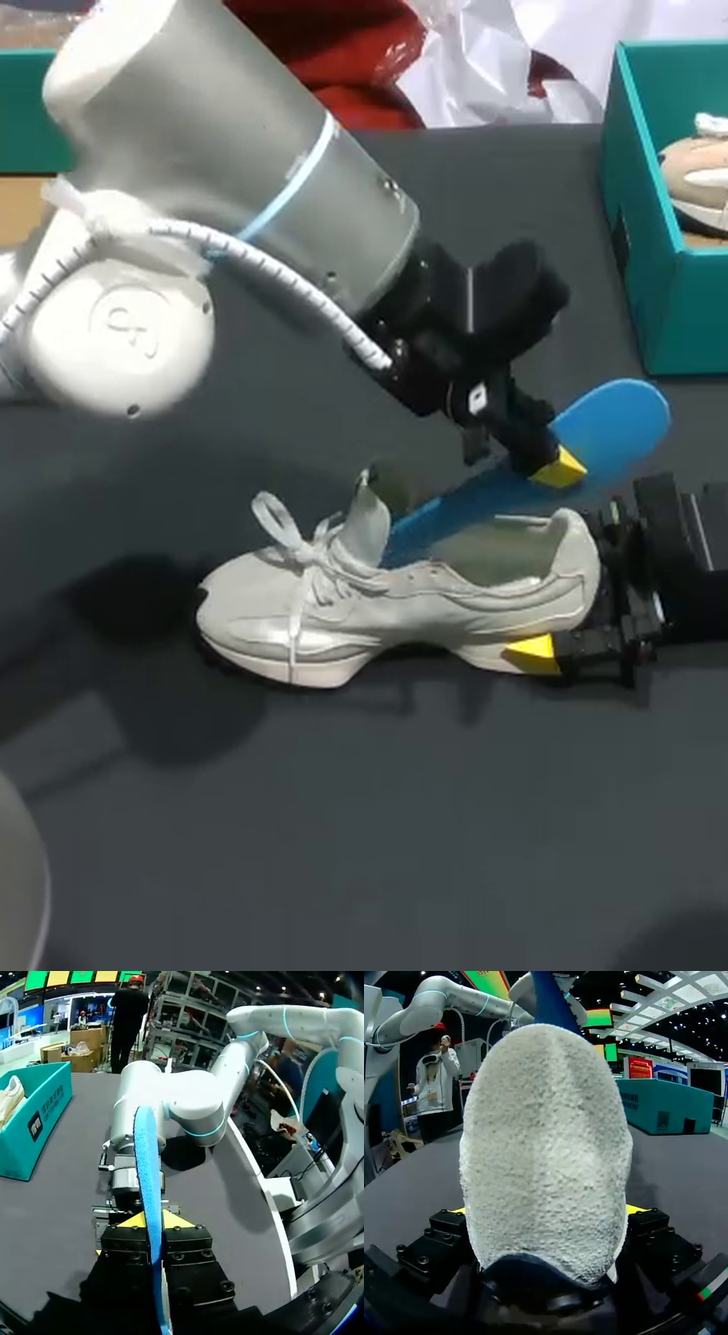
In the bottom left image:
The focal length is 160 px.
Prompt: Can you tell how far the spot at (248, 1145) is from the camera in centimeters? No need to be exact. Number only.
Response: 184

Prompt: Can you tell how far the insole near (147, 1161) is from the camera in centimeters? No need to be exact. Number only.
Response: 8

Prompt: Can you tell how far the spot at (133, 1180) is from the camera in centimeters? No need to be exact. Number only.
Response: 17

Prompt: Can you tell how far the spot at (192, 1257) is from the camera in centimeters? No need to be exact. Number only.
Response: 7

